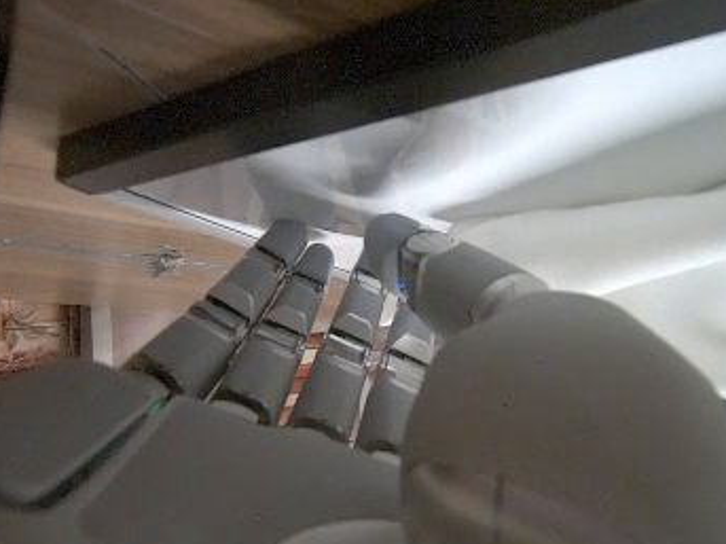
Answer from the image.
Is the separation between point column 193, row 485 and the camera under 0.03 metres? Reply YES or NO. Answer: NO
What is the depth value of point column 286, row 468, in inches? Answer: 2.6
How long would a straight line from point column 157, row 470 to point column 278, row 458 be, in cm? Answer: 1.6
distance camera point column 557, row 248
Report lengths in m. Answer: 0.132
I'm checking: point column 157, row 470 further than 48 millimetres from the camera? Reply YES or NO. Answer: YES
